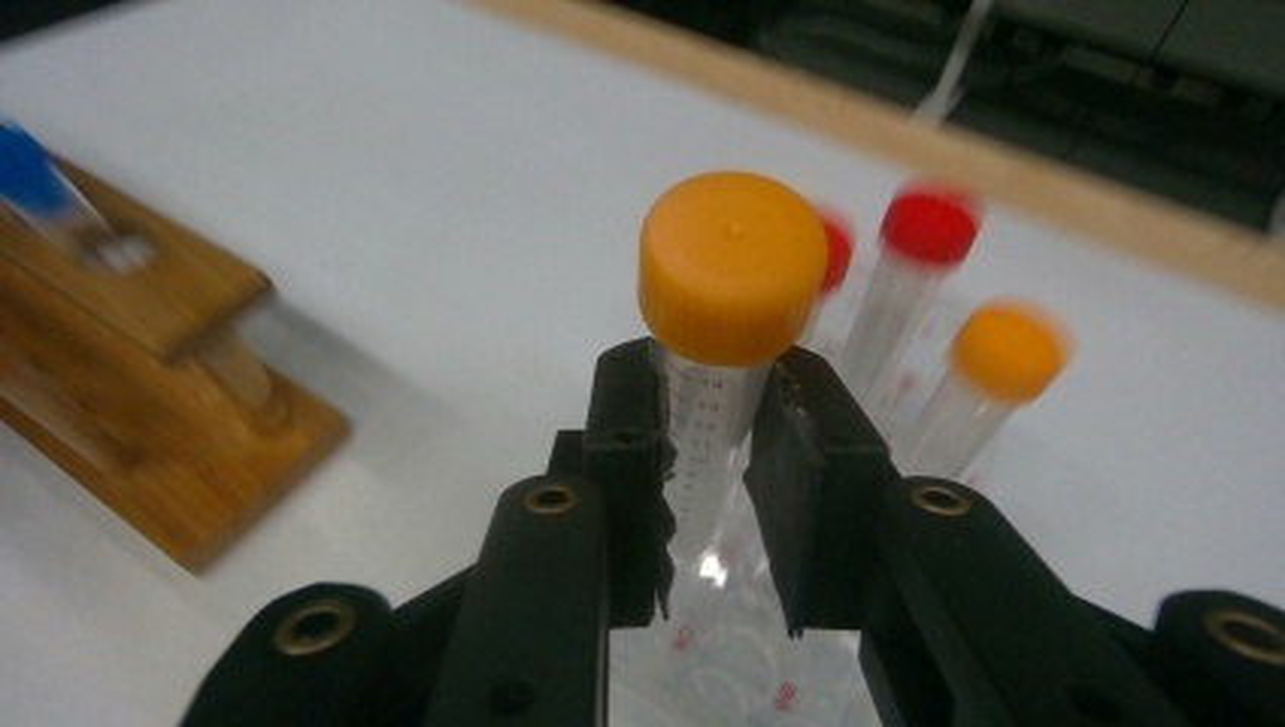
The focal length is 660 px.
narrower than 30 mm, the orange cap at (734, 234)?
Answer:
Yes.
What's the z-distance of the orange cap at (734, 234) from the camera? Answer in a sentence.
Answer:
The distance between the lens and the orange cap at (734, 234) is 59 mm.
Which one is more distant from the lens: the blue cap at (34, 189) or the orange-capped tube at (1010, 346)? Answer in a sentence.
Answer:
Comparing the orange-capped tube at (1010, 346) and the blue cap at (34, 189), the more distant object is the blue cap.
